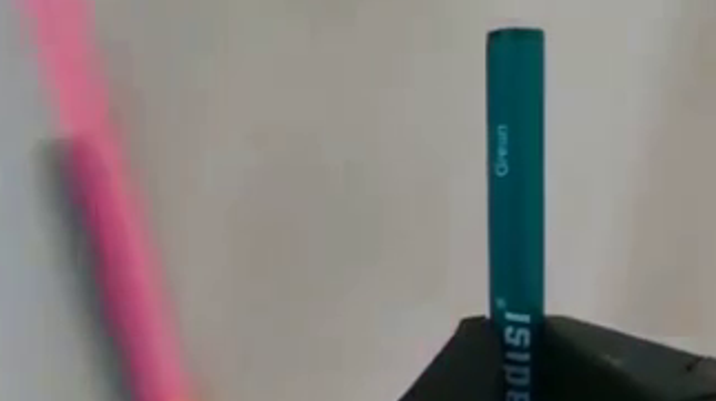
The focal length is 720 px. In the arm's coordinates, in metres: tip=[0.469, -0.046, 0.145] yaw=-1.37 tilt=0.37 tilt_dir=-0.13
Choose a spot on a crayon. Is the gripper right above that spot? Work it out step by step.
Crayon: at (513, 320)
Where the gripper would land: (427, 284)
Error right in the image ~ -0.004 m
Error up in the image ~ 0.007 m (measured parallel to the ground, though from here the point appears below the landing spot)
Image right, in the arm's axes = (cos(yaw), sin(yaw)) = (cos(-1.37), sin(-1.37)) = (0.199, -0.980)
Image up, in the arm's axes = (-sin(yaw), cos(yaw)) = (0.980, 0.199)
Move = error right * image right + error up * image up = -0.004 * (0.199, -0.980) + 0.007 * (0.980, 0.199) = (0.006, 0.005) m
New position = tip + move = (0.469, -0.046) + (0.006, 0.005) = (0.475, -0.041) m
Length of the move = sqrt(0.006**2 + 0.005**2) = 0.008 m
Lined up (within 0.02 m)? 0.008 < 0.02, so yes
